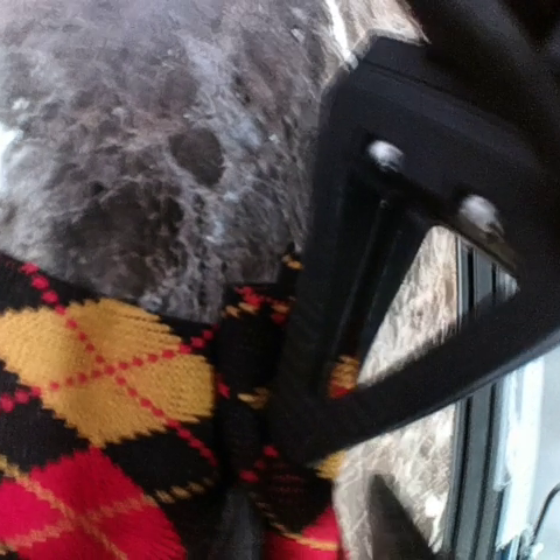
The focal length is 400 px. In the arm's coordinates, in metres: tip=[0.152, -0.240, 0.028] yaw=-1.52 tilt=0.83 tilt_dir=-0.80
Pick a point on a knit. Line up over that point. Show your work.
Knit: pixel (103, 422)
Spot straight below the gripper: (311, 493)
Error right in the picture: about -0.047 m
Error up in the picture: about 0.023 m
Picture right, in the arm's axes = (cos(yaw), sin(yaw)) = (cos(-1.52), sin(-1.52)) = (0.051, -0.999)
Picture up, in the arm's axes = (-sin(yaw), cos(yaw)) = (0.999, 0.051)
Move = error right * picture right + error up * picture up = -0.047 * (0.051, -0.999) + 0.023 * (0.999, 0.051) = (0.021, 0.048) m
Target = tip + move = (0.152, -0.240) + (0.021, 0.048) = (0.173, -0.192) m
Distance to move = sqrt(0.021^2 + 0.048^2) = 0.052 m
Lined up before moving (within 0.02 m)? 0.052 >= 0.02, so no
